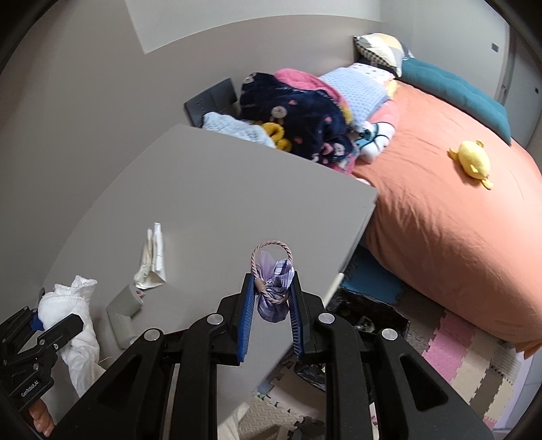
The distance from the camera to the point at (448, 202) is 53 cm.
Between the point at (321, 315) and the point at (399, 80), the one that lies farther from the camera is the point at (399, 80).
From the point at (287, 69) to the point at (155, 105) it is 38 cm.
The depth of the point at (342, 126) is 45 cm.
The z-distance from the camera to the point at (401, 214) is 59 cm.
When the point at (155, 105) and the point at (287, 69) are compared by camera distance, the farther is the point at (287, 69).
